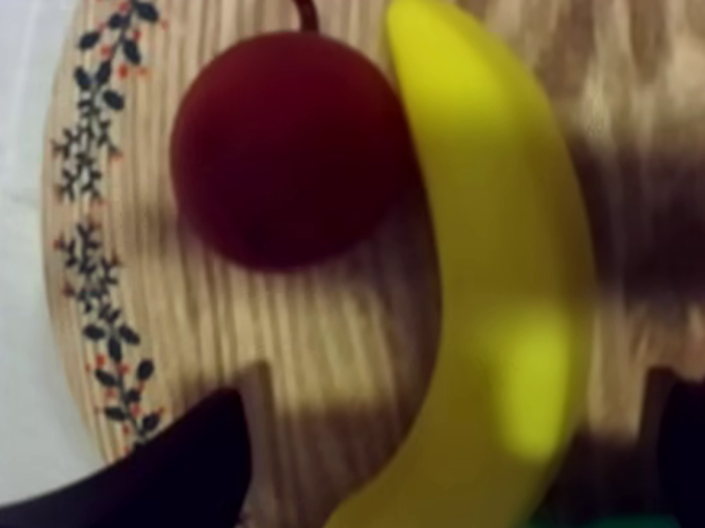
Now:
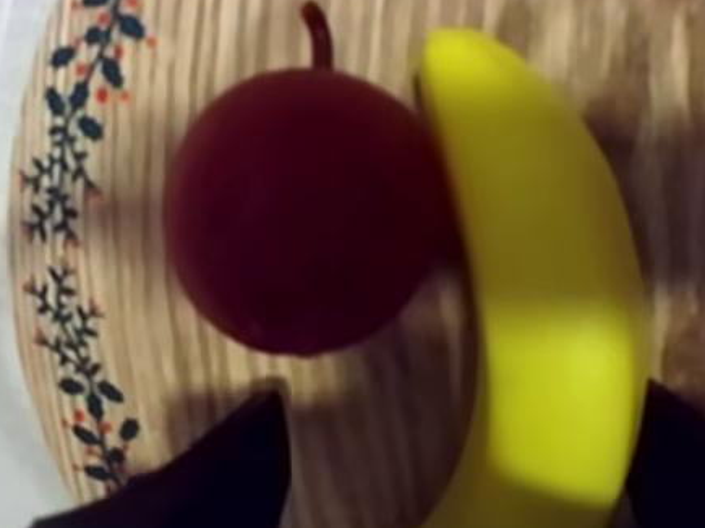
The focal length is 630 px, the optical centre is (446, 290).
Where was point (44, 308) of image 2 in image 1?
[71, 261]
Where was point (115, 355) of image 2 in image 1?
[134, 300]
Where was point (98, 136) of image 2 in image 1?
[120, 107]
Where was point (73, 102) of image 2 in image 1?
[98, 79]
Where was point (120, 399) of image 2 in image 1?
[137, 341]
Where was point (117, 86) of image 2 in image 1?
[136, 63]
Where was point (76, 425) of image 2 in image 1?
[98, 369]
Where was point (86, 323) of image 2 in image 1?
[109, 272]
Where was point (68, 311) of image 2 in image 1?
[93, 263]
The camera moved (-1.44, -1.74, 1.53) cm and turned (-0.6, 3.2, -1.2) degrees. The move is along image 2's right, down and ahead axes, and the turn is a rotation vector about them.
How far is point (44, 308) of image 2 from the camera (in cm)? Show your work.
Same point in image 1: (71, 261)
Lens distortion: too large to triangulate
Depth by eye ≈ 13.9 cm
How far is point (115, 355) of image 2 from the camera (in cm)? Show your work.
Same point in image 1: (134, 300)
Lens distortion: too large to triangulate
Depth by eye ≈ 14.2 cm
